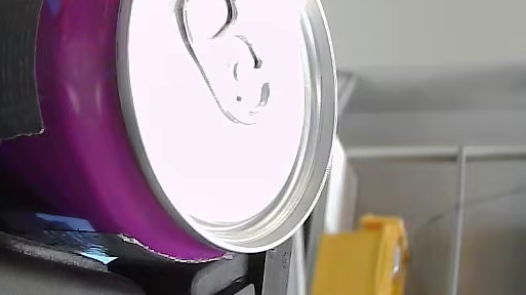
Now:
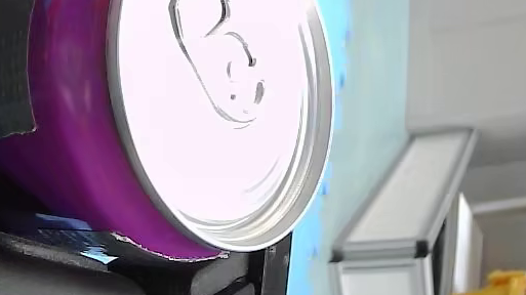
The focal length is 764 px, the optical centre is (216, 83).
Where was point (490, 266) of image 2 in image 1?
[363, 209]
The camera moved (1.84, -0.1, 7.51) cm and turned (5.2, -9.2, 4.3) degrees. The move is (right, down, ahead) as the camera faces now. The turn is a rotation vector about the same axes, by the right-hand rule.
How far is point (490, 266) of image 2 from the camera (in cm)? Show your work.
Same point in image 1: (363, 209)
Lens distortion: too large to triangulate
Estimated depth ≈ 176.9 cm
